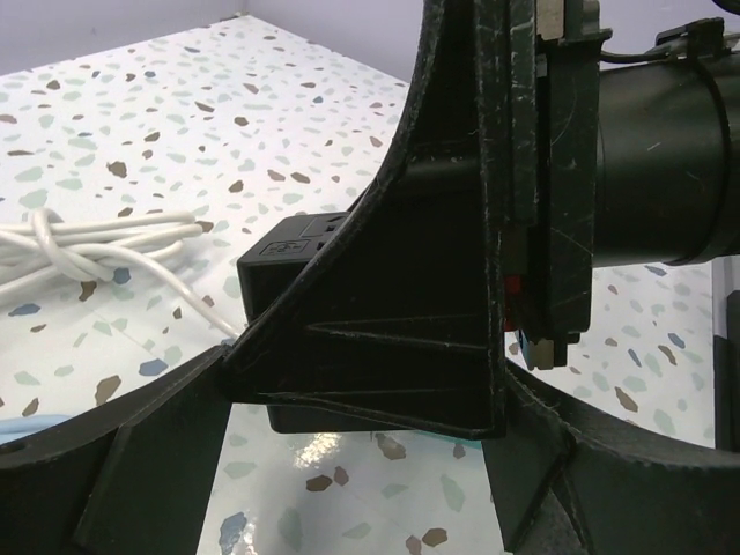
Input: What's the depth of pixel (416, 88) in this frame?
Output: 3.3 inches.
Input: camera to pixel (137, 161) distance pls
Output: 15.6 inches.
Input: camera to pixel (268, 180) distance pls
Output: 16.3 inches.
Input: how far away is pixel (405, 380) from the camera in this shot
Output: 4.4 inches.
